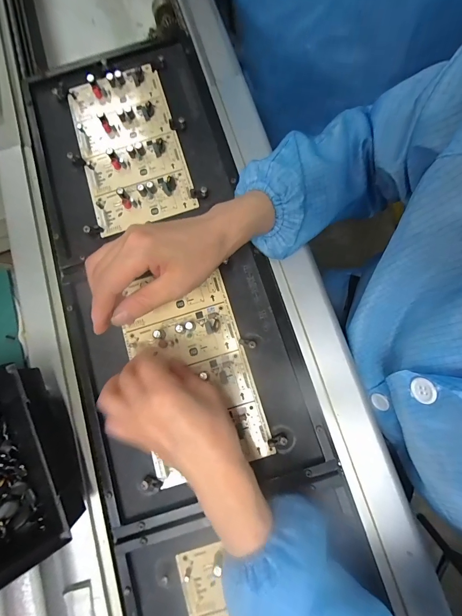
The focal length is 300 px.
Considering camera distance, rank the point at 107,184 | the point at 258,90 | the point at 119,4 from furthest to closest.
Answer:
1. the point at 119,4
2. the point at 258,90
3. the point at 107,184

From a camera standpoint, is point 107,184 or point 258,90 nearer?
point 107,184

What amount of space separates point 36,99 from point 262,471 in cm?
53.5

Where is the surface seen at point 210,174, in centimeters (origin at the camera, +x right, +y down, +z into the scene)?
(-2.5, -16.4, 36.5)

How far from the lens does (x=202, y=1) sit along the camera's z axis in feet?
1.274

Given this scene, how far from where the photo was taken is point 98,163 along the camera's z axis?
380 millimetres

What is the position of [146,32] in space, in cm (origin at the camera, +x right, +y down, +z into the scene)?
(-15.0, -48.7, 52.9)

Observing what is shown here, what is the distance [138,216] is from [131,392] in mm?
219

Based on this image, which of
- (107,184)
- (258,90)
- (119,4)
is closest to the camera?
(107,184)

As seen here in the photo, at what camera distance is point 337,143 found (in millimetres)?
296

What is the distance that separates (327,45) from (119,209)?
35.3 centimetres

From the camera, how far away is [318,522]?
0.222m

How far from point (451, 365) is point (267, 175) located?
214mm

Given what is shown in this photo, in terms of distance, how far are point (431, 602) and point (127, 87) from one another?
64.8 cm

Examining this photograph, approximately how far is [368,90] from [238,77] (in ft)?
0.718

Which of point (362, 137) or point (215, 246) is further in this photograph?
point (362, 137)

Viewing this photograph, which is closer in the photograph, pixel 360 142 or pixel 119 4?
pixel 360 142

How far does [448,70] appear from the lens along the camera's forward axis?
22.1 centimetres

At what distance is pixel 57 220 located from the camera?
36.7 cm

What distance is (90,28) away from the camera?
548 mm

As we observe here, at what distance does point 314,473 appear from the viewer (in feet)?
0.961

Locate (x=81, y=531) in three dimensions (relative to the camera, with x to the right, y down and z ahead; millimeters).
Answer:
(-157, 234, 313)

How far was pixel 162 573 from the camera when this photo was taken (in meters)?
0.289
